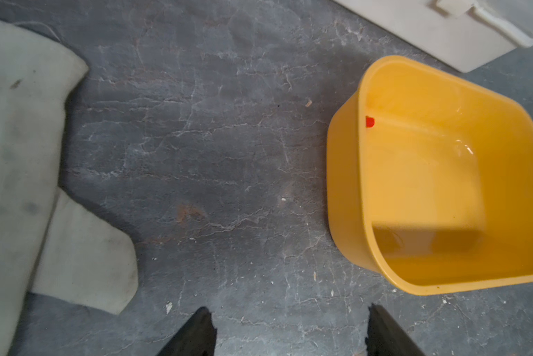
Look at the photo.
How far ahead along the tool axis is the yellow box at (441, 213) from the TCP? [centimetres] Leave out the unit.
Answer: 16.1
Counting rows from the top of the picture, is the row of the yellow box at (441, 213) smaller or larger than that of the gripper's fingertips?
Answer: smaller
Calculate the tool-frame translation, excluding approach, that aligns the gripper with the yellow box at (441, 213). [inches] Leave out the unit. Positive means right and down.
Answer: 6.9, 2.1
